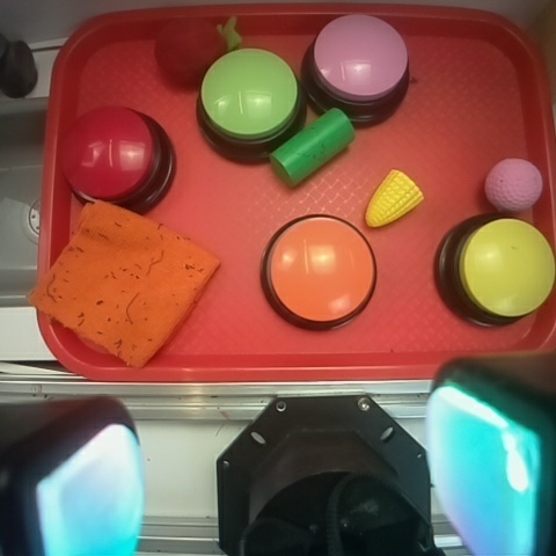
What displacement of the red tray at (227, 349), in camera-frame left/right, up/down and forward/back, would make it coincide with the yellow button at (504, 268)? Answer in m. 0.203 metres to the right; 0.064 metres up; 0.039 metres back
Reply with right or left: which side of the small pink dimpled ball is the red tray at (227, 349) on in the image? left
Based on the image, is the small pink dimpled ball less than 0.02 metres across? no
